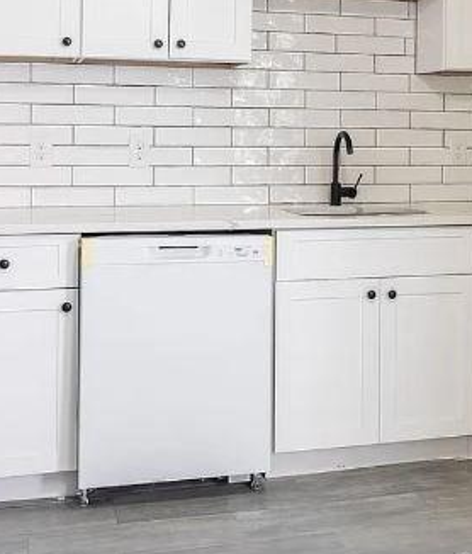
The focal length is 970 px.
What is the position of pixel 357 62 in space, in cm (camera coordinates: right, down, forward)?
(51, -90, 400)

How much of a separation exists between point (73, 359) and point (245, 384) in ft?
1.89

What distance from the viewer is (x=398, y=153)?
4.09 metres

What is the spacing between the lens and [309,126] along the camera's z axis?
3.99 metres

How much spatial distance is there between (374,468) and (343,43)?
5.61ft

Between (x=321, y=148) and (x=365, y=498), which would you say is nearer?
(x=365, y=498)

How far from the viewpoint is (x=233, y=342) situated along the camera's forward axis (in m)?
3.33

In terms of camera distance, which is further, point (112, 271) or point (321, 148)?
point (321, 148)

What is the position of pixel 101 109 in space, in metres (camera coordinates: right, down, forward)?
(-0.53, -0.66, 3.82)

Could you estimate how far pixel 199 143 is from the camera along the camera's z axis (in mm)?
3906

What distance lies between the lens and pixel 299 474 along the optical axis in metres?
3.58

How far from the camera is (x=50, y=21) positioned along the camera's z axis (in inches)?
134

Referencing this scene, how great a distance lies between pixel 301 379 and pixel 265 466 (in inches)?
12.4

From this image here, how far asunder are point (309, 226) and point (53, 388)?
101 cm

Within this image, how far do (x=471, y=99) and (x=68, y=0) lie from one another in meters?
1.78

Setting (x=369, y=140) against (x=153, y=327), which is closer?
(x=153, y=327)

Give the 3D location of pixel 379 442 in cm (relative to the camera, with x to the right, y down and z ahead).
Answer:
(52, 59, 356)

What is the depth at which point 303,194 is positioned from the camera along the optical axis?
13.2 ft

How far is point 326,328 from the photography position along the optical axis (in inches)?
136

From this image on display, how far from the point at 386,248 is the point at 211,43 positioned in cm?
99

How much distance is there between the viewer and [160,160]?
3884 mm
